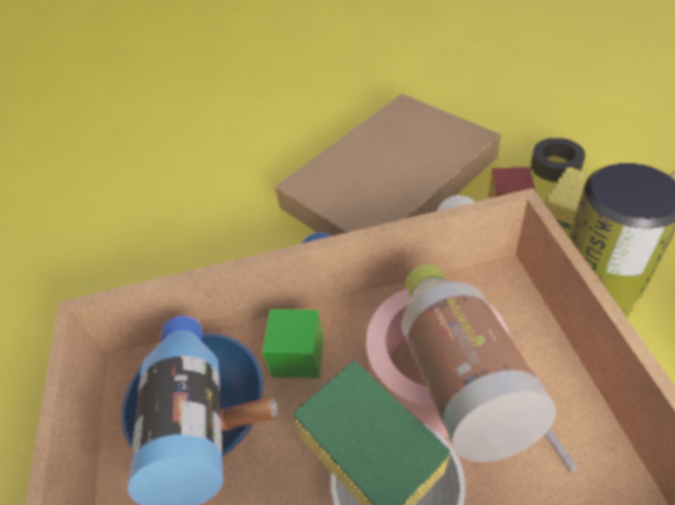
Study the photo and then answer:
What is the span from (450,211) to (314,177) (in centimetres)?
16.7

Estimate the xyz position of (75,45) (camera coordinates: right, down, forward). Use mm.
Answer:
(-442, -349, 893)

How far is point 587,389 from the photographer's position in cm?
41.6

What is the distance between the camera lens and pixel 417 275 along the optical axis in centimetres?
40.5

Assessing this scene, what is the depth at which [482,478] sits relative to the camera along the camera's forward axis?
0.383 metres

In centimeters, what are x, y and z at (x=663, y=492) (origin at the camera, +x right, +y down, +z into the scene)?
(21.2, 15.5, 36.3)

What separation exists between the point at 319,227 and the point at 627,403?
0.299 meters

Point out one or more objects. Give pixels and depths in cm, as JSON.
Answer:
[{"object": "box", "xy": [388, 168], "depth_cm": 55.7}, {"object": "bottle", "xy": [473, 369], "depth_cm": 31.2}, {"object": "battery", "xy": [248, 414], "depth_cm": 38.1}]

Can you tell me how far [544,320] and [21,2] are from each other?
1.132 metres

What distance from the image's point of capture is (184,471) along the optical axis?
0.320 m

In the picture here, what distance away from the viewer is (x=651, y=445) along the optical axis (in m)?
0.363

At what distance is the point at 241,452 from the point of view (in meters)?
0.412

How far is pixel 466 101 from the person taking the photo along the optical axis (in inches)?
26.52

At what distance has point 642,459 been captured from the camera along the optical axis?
14.88 inches

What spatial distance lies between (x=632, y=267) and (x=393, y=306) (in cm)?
17.4
